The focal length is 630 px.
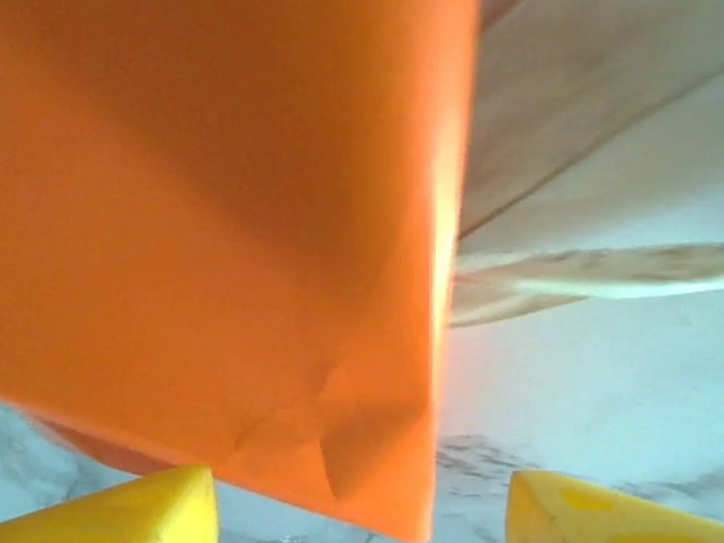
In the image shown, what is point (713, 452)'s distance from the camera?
12.0 cm

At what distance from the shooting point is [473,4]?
8.7 centimetres

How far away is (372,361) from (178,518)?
43 millimetres

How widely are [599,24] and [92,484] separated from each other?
0.252 meters

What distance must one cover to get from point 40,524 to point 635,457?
0.356 feet

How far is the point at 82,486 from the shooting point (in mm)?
260

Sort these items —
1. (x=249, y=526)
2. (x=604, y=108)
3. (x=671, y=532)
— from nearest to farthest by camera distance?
(x=671, y=532), (x=604, y=108), (x=249, y=526)

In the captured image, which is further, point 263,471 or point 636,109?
point 263,471

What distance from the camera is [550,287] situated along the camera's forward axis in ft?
0.371

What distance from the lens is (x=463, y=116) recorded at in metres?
0.096

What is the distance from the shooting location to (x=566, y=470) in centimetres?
13.9

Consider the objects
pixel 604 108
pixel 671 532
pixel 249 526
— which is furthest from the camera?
pixel 249 526

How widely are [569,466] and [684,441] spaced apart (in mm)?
26

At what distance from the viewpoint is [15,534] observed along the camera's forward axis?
0.071m

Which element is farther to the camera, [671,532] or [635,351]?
[635,351]

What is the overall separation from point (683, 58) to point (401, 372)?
6.5 cm

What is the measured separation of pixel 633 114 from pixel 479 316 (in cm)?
4.8

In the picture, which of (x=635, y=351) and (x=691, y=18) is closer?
(x=691, y=18)

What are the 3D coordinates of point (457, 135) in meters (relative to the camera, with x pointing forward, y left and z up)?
(0.094, -0.014, 0.020)

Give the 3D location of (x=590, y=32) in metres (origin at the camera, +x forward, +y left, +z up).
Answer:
(0.087, -0.032, 0.033)

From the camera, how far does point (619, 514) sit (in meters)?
0.076

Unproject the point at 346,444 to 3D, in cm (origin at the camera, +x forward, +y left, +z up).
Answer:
(12.1, 0.3, -3.3)

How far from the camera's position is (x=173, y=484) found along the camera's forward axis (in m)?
0.084
